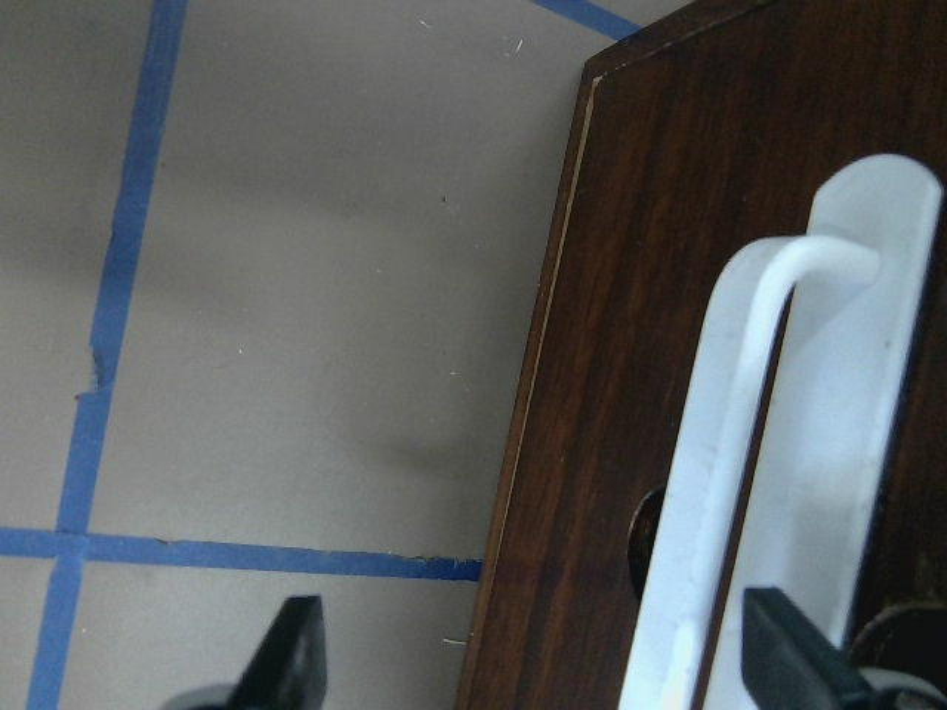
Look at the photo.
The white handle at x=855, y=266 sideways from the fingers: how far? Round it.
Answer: 6cm right
